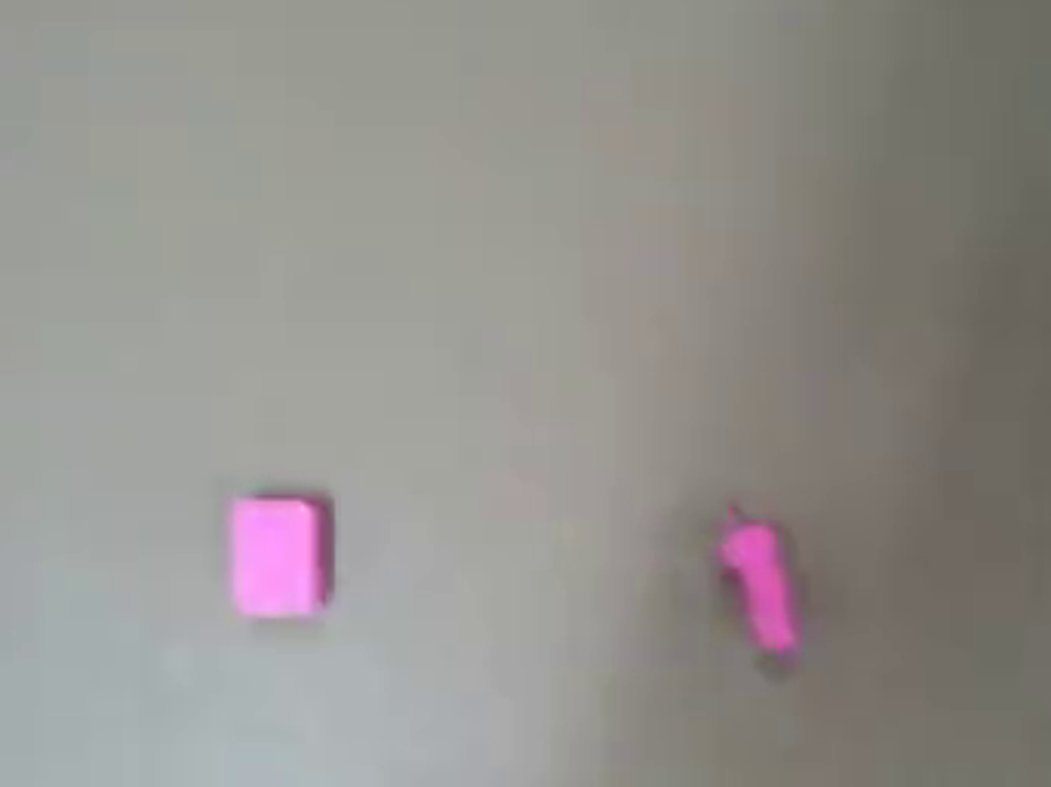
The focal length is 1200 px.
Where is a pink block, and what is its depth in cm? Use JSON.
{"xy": [281, 536], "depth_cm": 35.1}
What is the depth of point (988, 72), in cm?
35.7
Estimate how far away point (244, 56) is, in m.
0.354
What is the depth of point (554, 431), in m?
0.360
